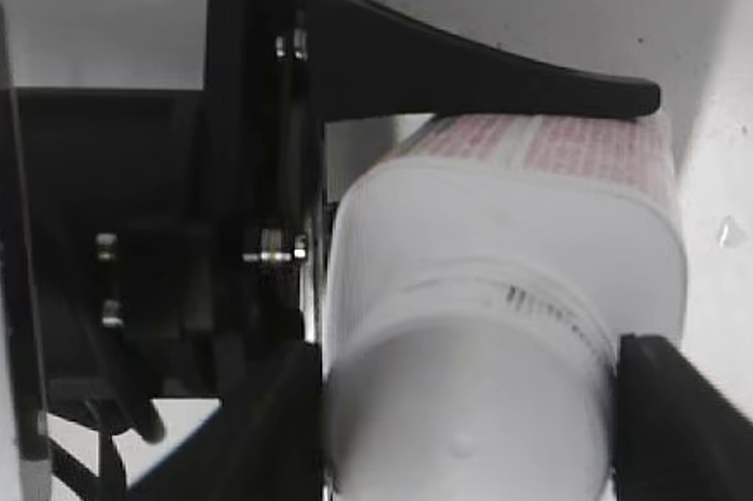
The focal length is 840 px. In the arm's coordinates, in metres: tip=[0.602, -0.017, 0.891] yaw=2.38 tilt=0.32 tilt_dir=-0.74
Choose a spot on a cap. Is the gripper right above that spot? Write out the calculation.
Cap: at (464, 438)
Where the gripper would land: (473, 401)
Offset right in the image: about 0.004 m
Offset up in the image: about 0.005 m (measured parallel to the ground, though from here the point appears below the landing spot)
Image right, in the arm's axes = (cos(yaw), sin(yaw)) = (cos(2.38), sin(2.38)) = (-0.724, 0.690)
Image up, in the arm's axes = (-sin(yaw), cos(yaw)) = (-0.690, -0.724)
Move = offset right * image right + offset up * image up = 0.004 * (-0.724, 0.690) + 0.005 * (-0.690, -0.724) = (-0.006, -0.001) m
Target = tip + move = (0.602, -0.017) + (-0.006, -0.001) = (0.596, -0.018) m
Length of the move = sqrt((-0.006)^2 + (-0.001)^2) = 0.006 m
Lined up (within 0.02 m)? 0.006 < 0.02, so yes
